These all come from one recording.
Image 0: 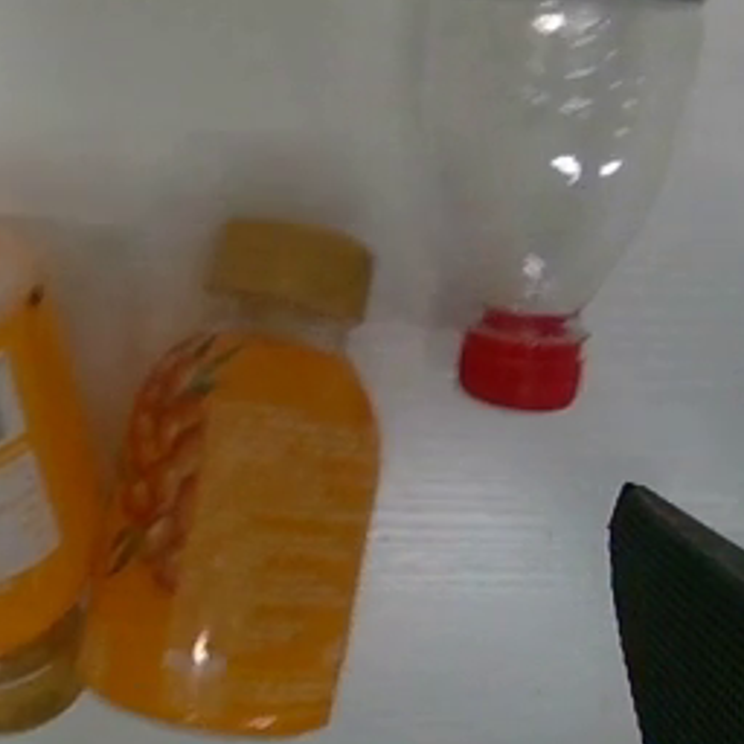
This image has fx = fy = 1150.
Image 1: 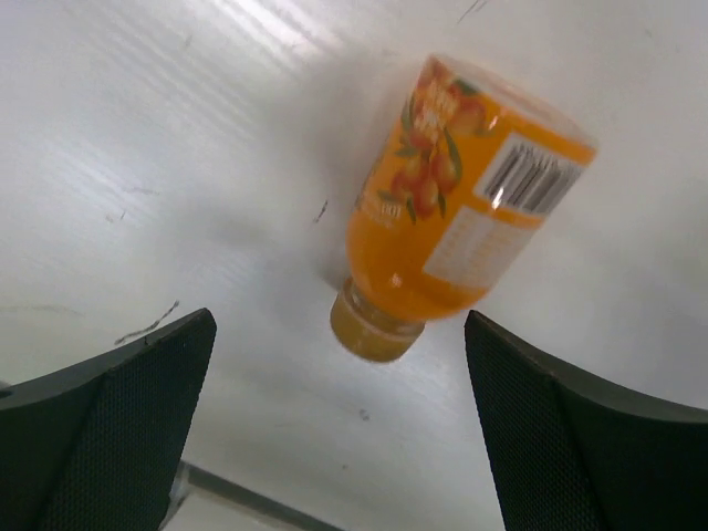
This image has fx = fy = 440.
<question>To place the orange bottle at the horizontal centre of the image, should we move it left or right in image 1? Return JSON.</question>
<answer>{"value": "left"}</answer>
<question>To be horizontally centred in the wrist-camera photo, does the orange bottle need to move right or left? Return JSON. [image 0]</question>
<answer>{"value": "right"}</answer>
